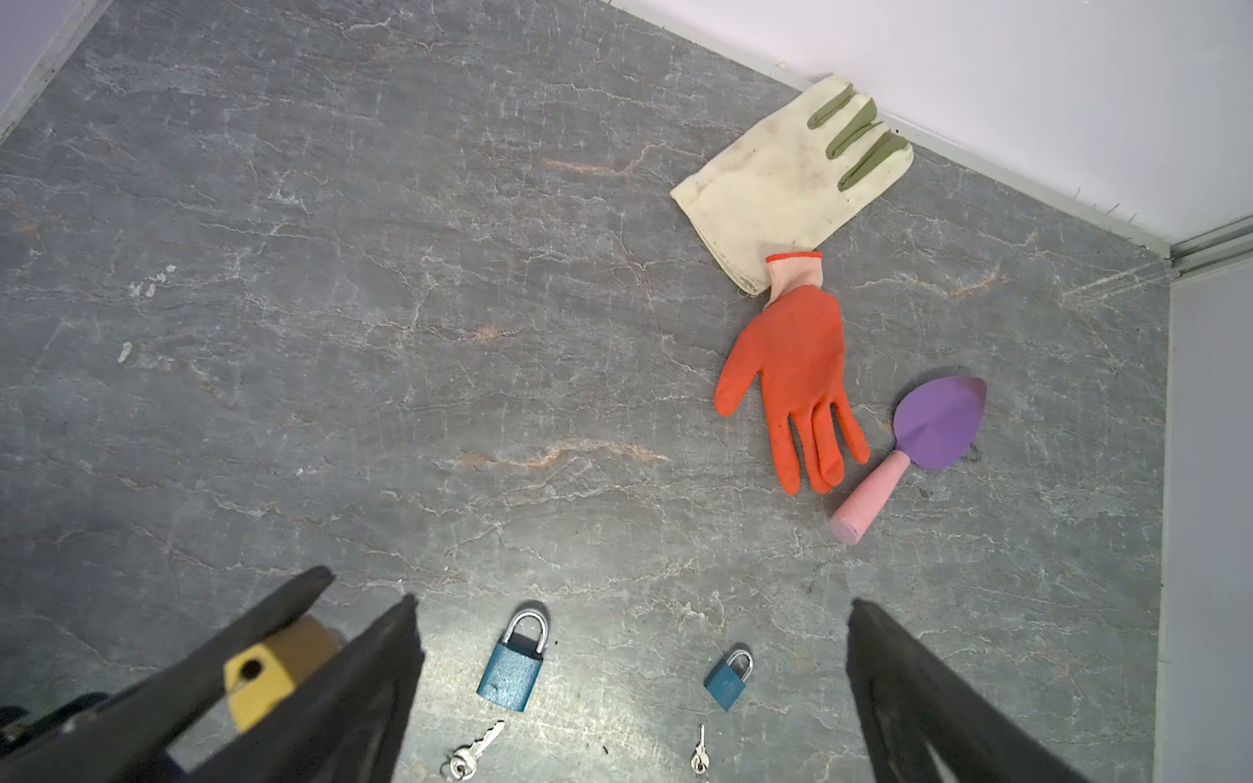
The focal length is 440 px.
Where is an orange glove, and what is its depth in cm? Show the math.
Pixel: (789, 346)
Edge pixels: (715, 392), (844, 365)
Span in the image = √((844 - 715)² + (392 - 365)²) = 132 px
True span ≈ 12.0 cm
Depth = focal length × true span / span in the image = 440 × 12.0 / 132 = 40.0 cm
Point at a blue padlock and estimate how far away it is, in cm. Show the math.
Pixel: (506, 683)
Edge pixels: (495, 648), (540, 667)
Span in the image = √((540 - 495)² + (667 - 648)²) = 49 px
True span ≈ 3.6 cm
Depth = focal length × true span / span in the image = 440 × 3.6 / 49 = 32.3 cm
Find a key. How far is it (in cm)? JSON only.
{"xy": [698, 757], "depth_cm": 34.2}
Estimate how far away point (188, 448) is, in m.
0.335
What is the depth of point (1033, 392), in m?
0.451
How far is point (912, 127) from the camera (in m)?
0.499
